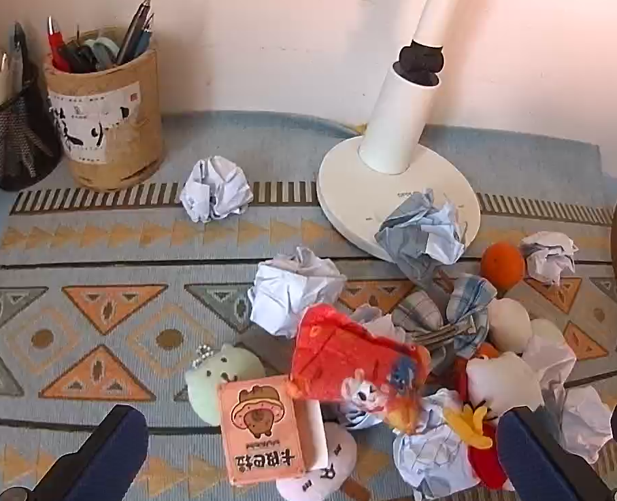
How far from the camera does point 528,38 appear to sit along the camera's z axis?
35.2 centimetres

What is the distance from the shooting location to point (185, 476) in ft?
0.73

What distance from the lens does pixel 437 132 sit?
0.45m

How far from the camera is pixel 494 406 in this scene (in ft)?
0.69

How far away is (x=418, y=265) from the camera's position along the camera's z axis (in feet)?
1.01

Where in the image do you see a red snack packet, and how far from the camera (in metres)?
(352, 359), 0.217 metres

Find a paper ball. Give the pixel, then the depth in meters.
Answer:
(215,189), 0.317 meters

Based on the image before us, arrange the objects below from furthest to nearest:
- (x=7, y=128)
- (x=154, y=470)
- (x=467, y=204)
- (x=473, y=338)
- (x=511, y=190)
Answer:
(x=511, y=190) → (x=467, y=204) → (x=7, y=128) → (x=473, y=338) → (x=154, y=470)

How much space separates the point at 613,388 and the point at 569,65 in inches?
13.75

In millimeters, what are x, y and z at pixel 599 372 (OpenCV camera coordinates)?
(273, 108, 310)

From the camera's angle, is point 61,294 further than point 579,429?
Yes

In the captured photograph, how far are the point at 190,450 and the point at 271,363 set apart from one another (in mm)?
81

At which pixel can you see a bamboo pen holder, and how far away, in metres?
(110, 121), 0.292 metres

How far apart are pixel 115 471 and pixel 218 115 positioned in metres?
0.38

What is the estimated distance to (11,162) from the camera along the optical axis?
0.32 meters

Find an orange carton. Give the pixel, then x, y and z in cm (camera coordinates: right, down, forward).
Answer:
(261, 434), at (-2.5, 9.5, 20.1)

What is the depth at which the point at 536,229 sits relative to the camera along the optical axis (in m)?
0.41

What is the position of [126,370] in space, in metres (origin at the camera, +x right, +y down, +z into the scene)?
(-0.125, 0.079, 0.258)

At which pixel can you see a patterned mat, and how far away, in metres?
(66, 304), 0.278 metres

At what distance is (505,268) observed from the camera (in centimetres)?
32.6

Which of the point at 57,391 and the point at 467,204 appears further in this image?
the point at 467,204

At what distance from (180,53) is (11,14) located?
178 mm
